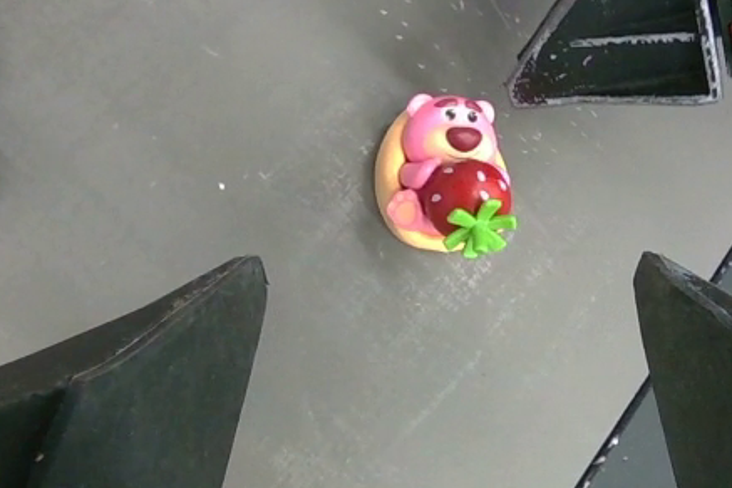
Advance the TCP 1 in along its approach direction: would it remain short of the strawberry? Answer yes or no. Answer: yes
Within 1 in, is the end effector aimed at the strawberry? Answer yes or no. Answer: no
